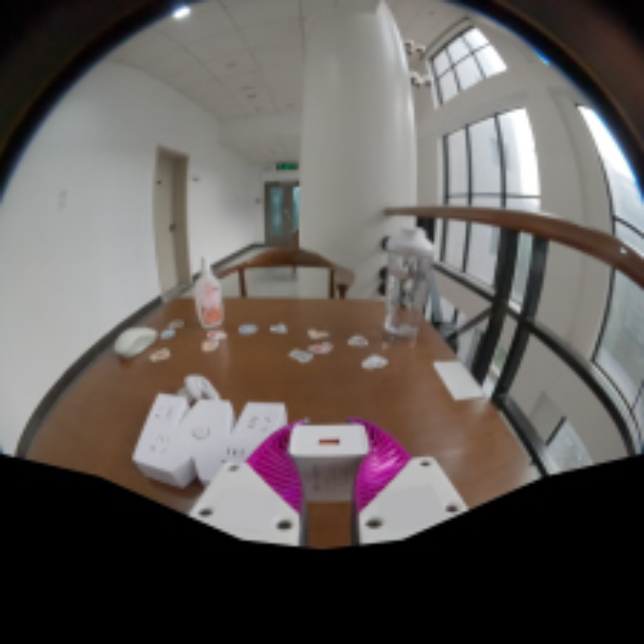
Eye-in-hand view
Next: depth of the pink bottle seen at (208, 300) minus depth of the white charger block seen at (323, 449). Use centimeters.
Answer: 35.7 cm.
Camera-to-point (383, 363) range (centimeters)?
Answer: 39.8 cm.
What's the distance from my viewpoint to the brown oval table seen at (346, 380) (centimeters)?
Answer: 35.6 cm.
What's the z-distance of point (403, 360) from the camera (centimeters)?
Answer: 40.5 cm.
Tell me how far into the scene the flat white sheet seen at (461, 378) sits, measured from the camera. Use centimeters.
Answer: 35.4 cm.
